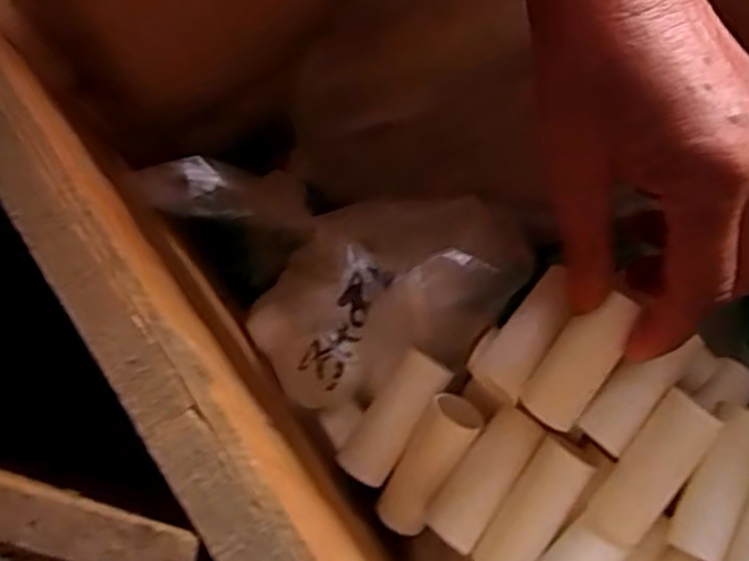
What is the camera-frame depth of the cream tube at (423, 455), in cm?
29.8
